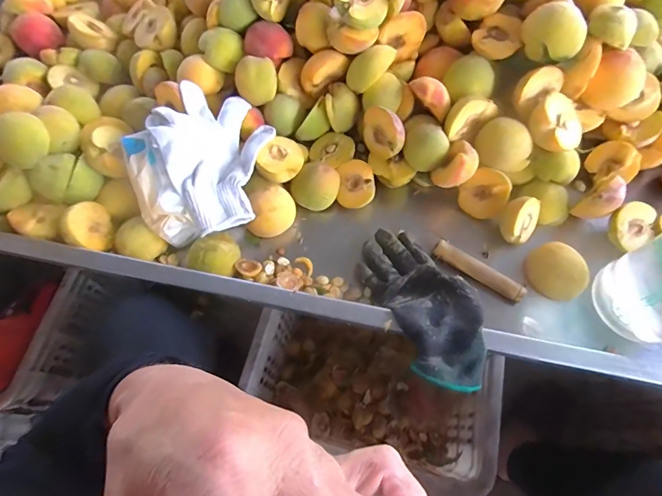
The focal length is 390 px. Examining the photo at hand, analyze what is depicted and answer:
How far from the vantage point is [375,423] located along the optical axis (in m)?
0.649

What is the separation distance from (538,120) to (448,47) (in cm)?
15.6

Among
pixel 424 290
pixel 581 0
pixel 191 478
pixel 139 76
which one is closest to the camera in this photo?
pixel 191 478

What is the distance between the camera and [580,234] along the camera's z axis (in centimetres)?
50.7

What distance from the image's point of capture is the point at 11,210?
18.66 inches

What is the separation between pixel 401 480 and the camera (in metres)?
0.148

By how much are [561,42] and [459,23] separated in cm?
12.4

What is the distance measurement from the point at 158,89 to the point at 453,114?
14.78 inches

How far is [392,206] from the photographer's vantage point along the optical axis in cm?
56.7

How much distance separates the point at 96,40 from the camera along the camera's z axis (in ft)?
1.961

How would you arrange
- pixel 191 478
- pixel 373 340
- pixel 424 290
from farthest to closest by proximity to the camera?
pixel 373 340
pixel 424 290
pixel 191 478

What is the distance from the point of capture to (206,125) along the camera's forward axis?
487 millimetres

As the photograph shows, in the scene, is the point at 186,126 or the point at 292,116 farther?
the point at 292,116

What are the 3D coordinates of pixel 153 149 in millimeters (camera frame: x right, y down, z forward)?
(-203, -112, 451)

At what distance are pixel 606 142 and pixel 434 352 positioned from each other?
0.361m

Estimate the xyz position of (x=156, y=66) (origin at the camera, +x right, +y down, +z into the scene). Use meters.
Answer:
(-0.253, -0.264, 0.573)

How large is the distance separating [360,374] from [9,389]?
0.526m

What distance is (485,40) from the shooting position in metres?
0.485

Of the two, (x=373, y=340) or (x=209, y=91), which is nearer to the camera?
(x=209, y=91)

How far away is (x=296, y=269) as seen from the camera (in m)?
0.481

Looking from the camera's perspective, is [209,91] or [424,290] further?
[209,91]

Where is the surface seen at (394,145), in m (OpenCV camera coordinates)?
(0.078, -0.127, 0.485)

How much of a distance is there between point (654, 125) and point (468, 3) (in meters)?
0.283
